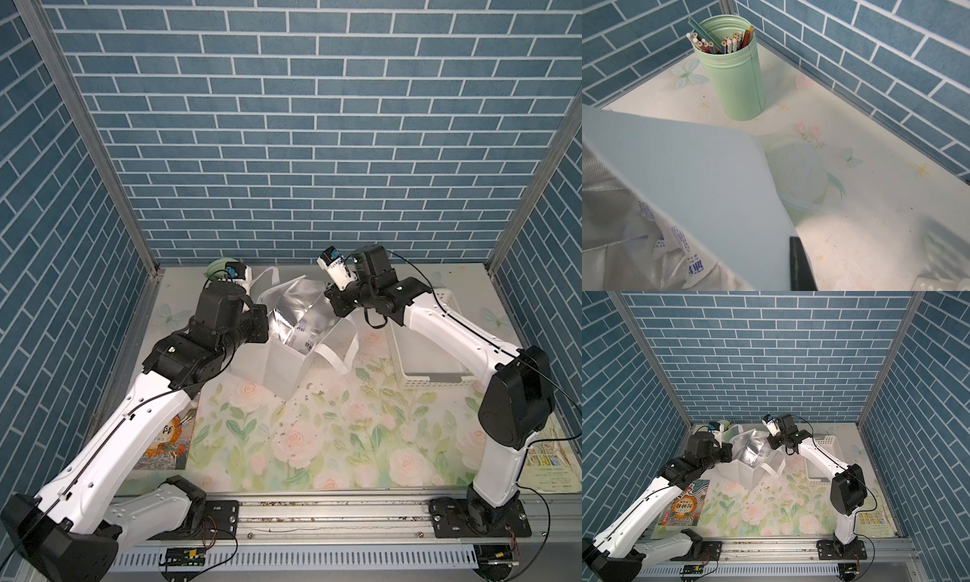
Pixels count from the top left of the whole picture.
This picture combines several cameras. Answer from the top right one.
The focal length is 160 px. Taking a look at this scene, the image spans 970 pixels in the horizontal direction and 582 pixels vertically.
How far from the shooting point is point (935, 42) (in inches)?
9.82

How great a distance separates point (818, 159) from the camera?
35.6 centimetres

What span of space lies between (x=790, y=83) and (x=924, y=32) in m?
0.28

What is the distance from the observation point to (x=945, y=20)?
22.8 centimetres

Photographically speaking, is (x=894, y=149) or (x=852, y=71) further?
(x=852, y=71)

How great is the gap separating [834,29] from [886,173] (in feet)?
1.03

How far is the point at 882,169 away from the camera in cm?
33.9

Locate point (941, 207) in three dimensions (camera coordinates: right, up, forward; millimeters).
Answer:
(327, -113, 299)

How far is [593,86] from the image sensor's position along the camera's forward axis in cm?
46.4

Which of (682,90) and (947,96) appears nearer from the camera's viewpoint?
(947,96)

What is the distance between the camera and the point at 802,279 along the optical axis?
0.204 feet

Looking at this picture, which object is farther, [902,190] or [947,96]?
[902,190]

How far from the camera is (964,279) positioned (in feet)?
0.81

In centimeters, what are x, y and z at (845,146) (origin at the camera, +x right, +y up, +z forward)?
(16.3, -0.1, 36.7)

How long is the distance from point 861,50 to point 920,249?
37.7 cm

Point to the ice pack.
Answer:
[691, 267]

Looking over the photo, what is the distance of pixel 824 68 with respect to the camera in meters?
0.45

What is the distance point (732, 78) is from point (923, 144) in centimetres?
43.3
